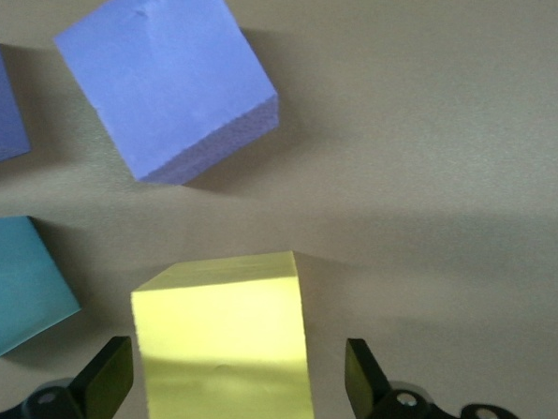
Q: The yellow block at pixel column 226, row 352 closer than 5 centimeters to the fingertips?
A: yes
